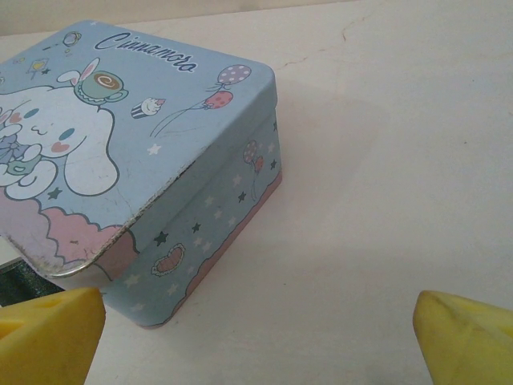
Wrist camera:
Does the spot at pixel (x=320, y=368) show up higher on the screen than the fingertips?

No.

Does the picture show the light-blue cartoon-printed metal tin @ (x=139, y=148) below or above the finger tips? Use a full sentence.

In the picture, the light-blue cartoon-printed metal tin @ (x=139, y=148) is above the finger tips.

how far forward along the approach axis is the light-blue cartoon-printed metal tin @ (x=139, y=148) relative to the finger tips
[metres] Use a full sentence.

The forward distance from the fingertips along the approach axis to the light-blue cartoon-printed metal tin @ (x=139, y=148) is 0.055 m.

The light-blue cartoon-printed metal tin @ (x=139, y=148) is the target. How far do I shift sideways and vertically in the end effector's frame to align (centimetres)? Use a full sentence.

Aligning the claw with the light-blue cartoon-printed metal tin @ (x=139, y=148) in the tool frame takes 5.0 cm to the left and 3.0 cm up.

